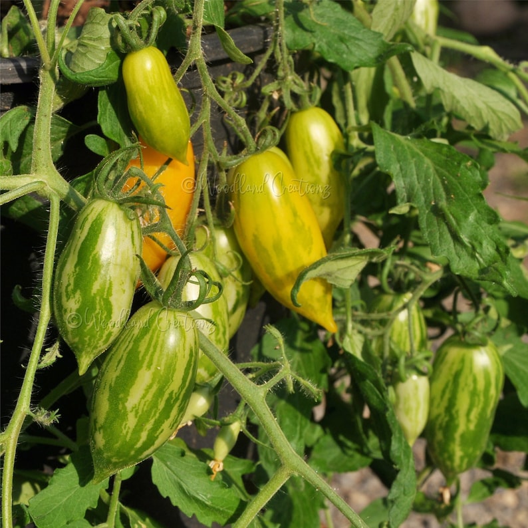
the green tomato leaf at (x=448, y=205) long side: 82 millimeters.
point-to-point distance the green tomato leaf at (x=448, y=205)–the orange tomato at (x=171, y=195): 103 millimeters.
